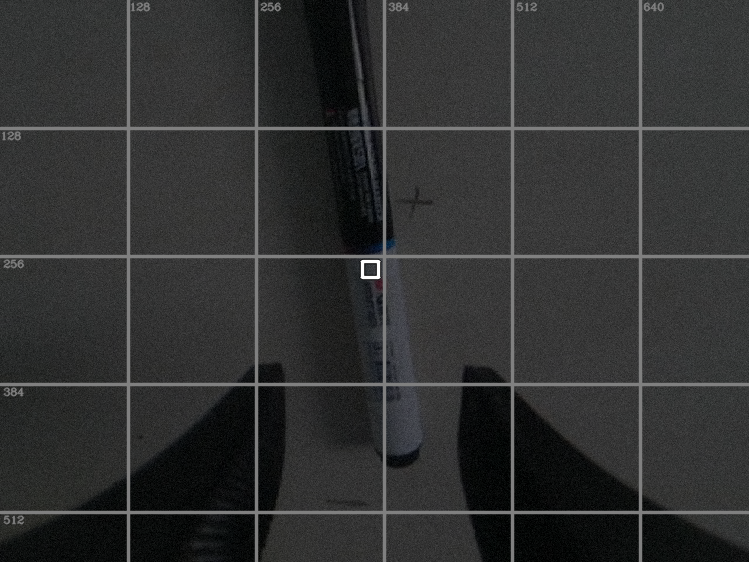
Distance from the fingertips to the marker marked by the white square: 4.4 cm.
